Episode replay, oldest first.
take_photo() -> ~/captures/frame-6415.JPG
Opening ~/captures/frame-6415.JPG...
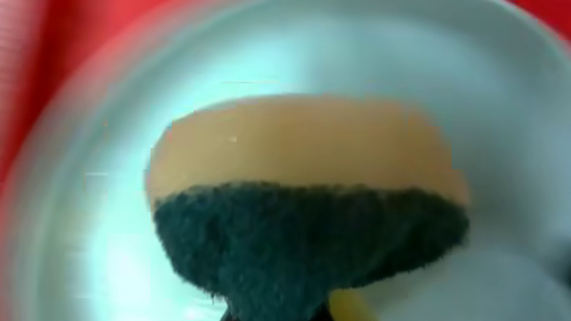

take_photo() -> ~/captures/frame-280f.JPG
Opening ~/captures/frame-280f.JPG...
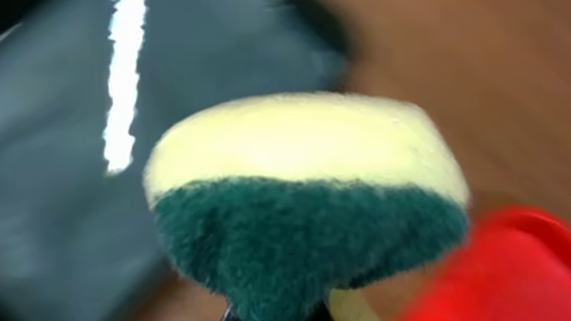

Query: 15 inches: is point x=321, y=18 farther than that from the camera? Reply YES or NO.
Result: NO
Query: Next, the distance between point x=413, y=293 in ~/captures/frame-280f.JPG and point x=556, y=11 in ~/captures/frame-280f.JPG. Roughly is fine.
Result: ~10 inches
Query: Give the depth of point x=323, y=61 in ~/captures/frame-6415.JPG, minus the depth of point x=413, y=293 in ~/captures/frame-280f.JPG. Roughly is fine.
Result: -6 inches
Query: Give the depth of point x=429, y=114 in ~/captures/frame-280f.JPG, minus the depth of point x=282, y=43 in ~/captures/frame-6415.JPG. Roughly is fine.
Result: 7 inches
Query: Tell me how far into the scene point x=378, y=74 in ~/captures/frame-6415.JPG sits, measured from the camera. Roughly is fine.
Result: ~5 inches
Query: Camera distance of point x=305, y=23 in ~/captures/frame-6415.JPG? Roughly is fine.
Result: ~5 inches
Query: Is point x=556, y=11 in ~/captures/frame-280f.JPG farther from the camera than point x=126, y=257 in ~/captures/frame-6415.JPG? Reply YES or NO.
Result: YES
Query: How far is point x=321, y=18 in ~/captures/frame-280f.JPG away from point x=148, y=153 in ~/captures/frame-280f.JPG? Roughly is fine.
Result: ~6 inches
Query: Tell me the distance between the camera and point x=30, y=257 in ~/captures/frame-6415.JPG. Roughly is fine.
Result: ~5 inches
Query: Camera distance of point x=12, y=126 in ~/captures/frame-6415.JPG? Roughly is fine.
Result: ~5 inches
